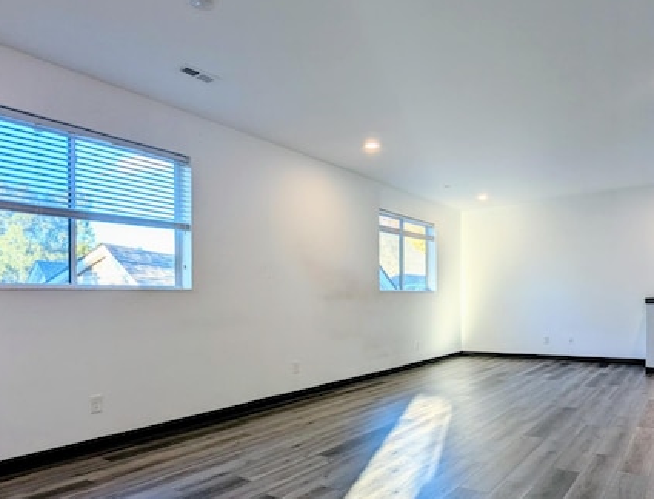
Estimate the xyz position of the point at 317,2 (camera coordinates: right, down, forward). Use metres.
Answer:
(-0.04, -1.35, 2.82)

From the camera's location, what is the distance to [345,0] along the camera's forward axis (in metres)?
2.80

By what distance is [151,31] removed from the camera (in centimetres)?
315

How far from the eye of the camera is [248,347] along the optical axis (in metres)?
4.72

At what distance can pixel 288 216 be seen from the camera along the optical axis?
5319mm

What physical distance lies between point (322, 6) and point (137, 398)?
3067mm

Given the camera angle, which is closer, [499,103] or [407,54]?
[407,54]

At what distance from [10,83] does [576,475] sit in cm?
433

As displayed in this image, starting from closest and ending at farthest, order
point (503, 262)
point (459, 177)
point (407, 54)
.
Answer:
point (407, 54) < point (459, 177) < point (503, 262)

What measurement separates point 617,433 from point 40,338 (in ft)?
14.1

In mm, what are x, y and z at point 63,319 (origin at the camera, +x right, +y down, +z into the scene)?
(-1824, 503, 3454)

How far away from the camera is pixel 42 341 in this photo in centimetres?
333

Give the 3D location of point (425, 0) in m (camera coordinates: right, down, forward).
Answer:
(0.56, -1.36, 2.79)

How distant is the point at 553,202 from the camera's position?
7.91 metres

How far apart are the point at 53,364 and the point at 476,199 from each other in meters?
6.51

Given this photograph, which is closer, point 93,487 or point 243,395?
point 93,487

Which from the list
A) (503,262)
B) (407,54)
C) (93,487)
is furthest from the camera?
(503,262)

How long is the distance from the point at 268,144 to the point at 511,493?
396 cm

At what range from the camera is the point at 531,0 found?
2.75 m

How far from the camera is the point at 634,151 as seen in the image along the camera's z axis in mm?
5354

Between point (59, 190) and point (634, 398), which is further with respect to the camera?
point (634, 398)

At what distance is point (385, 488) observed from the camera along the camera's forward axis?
102 inches

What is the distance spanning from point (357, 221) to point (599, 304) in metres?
4.23
